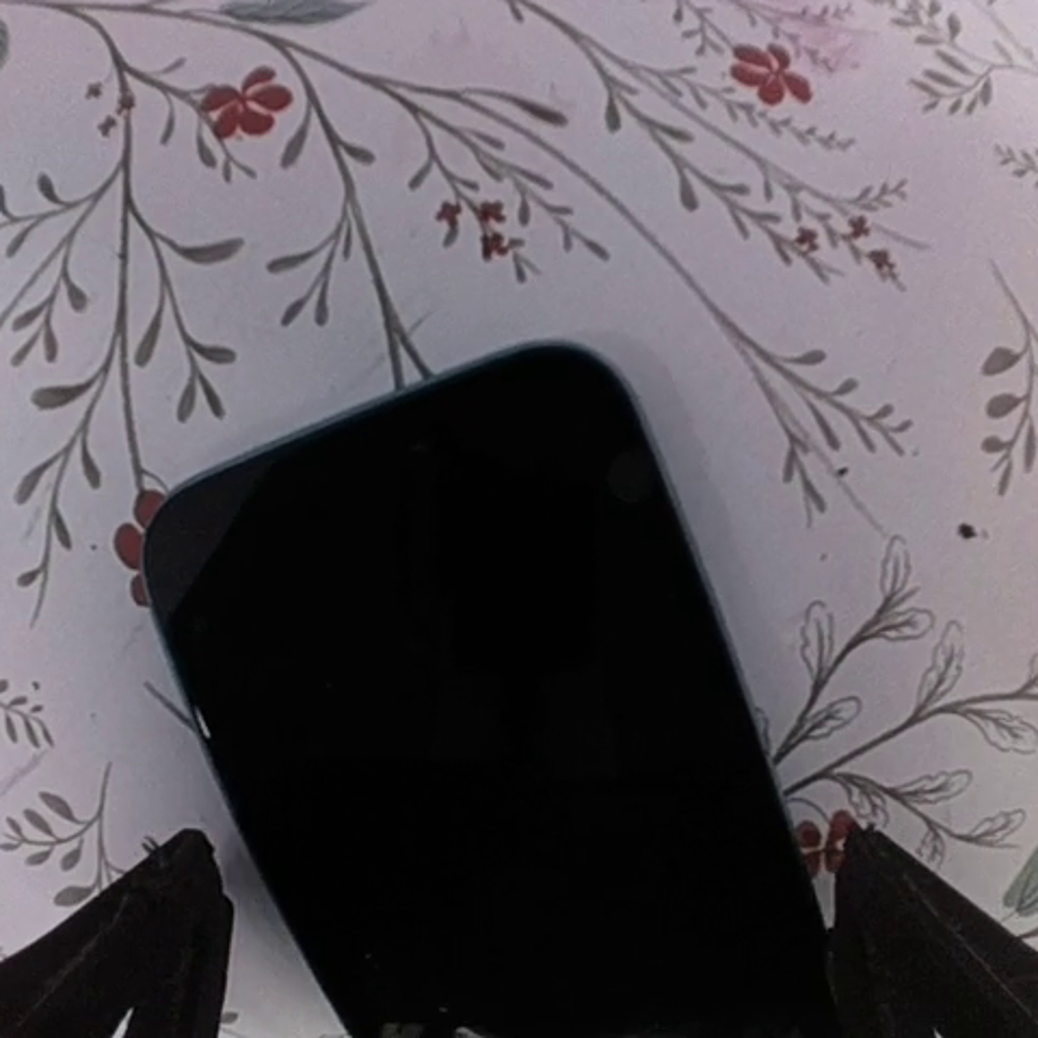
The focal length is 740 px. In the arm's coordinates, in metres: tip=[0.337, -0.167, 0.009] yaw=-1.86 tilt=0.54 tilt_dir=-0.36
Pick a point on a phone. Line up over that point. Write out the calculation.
Phone: pixel (440, 626)
Where the gripper would land: (528, 875)
Offset right in the picture ≈ -0.012 m
Offset up in the picture ≈ 0.036 m
Picture right, in the arm's axes = (cos(yaw), sin(yaw)) = (cos(-1.86), sin(-1.86)) = (-0.285, -0.958)
Picture up, in the arm's axes = (-sin(yaw), cos(yaw)) = (0.958, -0.285)
Move = offset right × picture right + offset up × picture up = -0.012 × (-0.285, -0.958) + 0.036 × (0.958, -0.285) = (0.038, 0.001) m
Target = tip + move = (0.337, -0.167) + (0.038, 0.001) = (0.375, -0.166) m
Distance to move = √(0.038² + 0.001²) = 0.038 m
Lined up to begin with (within 0.02 m)? 0.038 ≥ 0.02, so no
